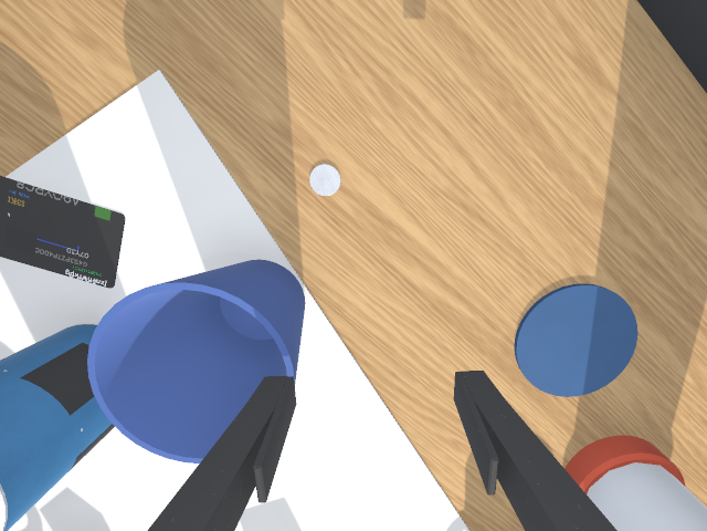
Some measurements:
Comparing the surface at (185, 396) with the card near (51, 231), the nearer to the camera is the surface at (185, 396).
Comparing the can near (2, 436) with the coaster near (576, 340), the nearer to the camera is the can.
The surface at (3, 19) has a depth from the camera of 8.5 in.
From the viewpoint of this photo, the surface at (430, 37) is 8.0 in away.
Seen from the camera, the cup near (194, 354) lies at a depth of 8.3 in.
